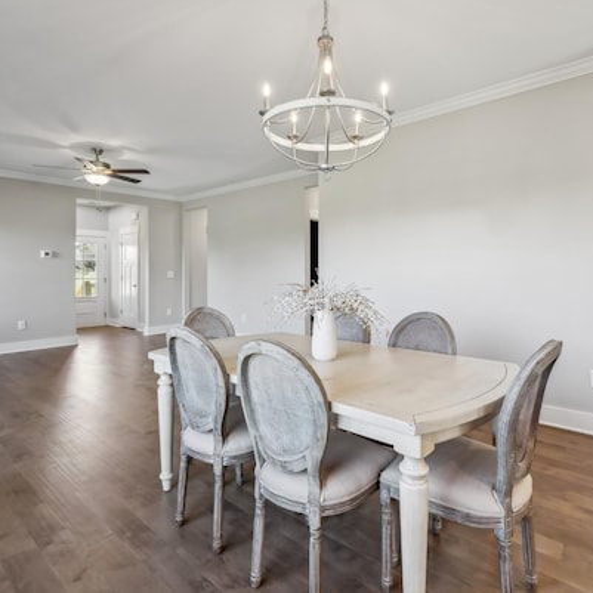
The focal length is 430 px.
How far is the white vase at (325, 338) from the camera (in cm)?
213.2
